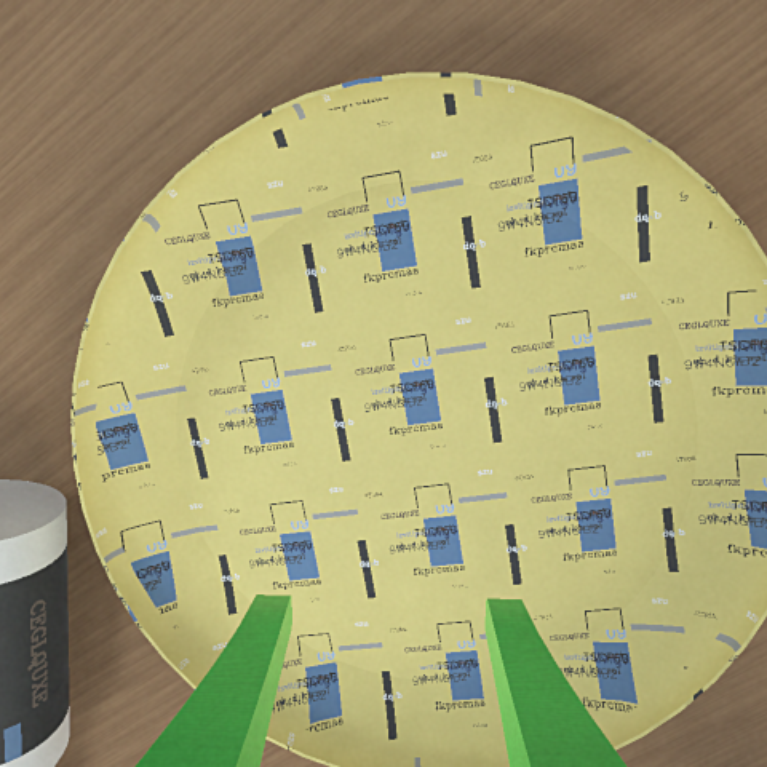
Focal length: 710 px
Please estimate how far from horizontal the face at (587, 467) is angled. 0°
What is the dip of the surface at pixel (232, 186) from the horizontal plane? 29°
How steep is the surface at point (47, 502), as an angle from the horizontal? 90°
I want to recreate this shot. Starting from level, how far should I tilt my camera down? 76°
